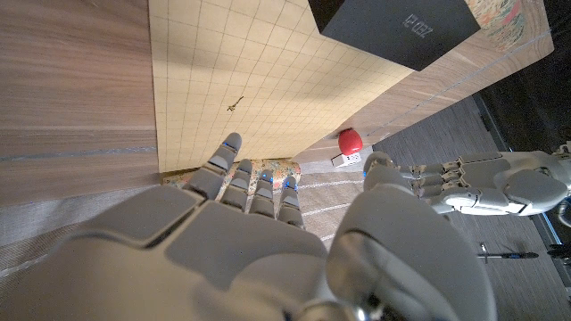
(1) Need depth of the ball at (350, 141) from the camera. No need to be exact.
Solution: 63cm
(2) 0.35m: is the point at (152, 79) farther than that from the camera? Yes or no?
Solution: No
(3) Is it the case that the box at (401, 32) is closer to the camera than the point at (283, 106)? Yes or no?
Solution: Yes
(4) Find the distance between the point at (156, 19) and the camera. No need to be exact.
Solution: 18cm
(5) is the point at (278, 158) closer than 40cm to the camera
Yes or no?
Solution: No
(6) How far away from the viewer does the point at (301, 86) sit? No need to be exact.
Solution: 34cm
